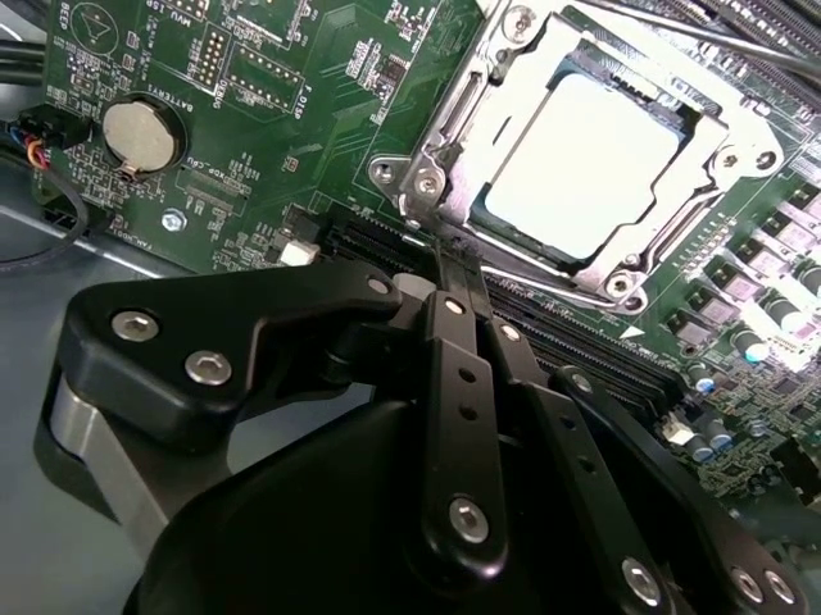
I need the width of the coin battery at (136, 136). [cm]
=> 2.3 centimetres.
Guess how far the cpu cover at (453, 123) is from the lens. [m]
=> 0.137 metres.
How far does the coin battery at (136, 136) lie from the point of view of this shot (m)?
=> 0.142 metres.
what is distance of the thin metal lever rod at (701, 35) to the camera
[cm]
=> 12.6 centimetres.
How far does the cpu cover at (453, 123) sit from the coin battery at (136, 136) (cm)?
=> 8.9 centimetres.
